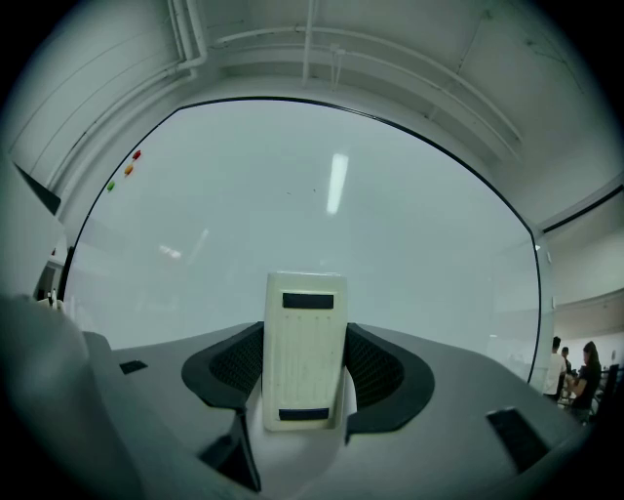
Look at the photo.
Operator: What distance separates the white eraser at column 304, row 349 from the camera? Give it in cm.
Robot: Approximately 7.7 cm
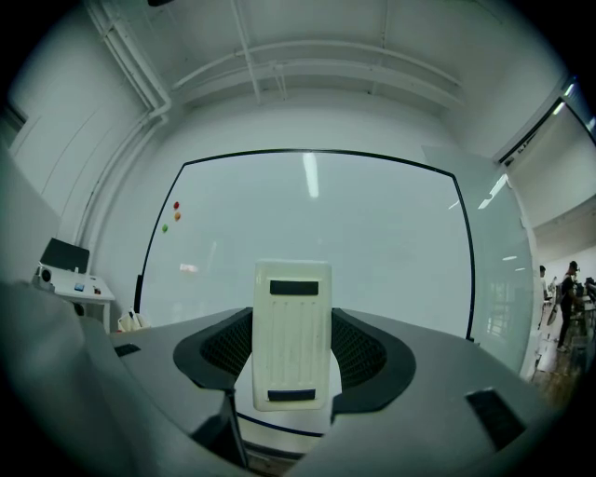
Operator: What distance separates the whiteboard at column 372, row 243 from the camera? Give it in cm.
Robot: Approximately 33.0 cm
